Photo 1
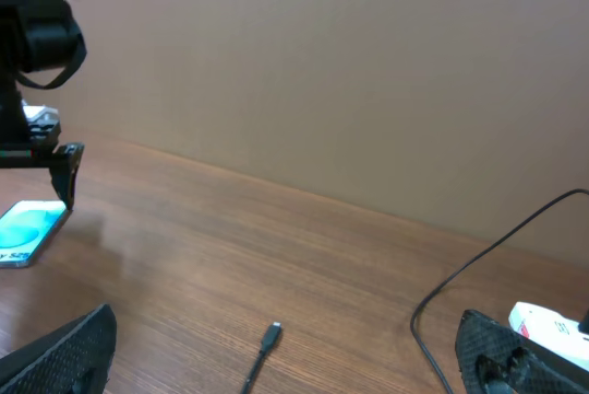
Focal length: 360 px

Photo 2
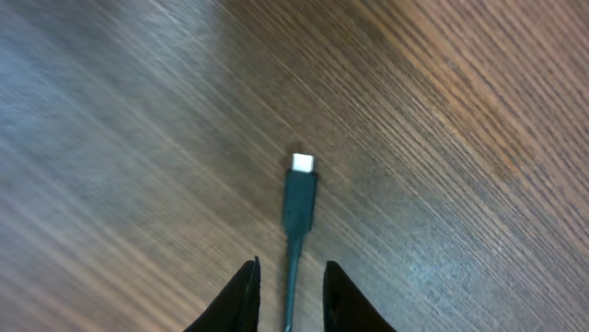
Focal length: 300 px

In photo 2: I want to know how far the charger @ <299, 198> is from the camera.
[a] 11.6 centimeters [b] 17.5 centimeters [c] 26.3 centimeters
a
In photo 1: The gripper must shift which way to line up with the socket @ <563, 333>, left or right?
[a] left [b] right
b
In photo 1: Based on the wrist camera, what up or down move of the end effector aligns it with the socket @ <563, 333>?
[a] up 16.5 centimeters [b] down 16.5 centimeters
b
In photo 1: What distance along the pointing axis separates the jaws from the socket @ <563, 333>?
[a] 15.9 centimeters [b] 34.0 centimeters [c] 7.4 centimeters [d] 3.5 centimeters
a
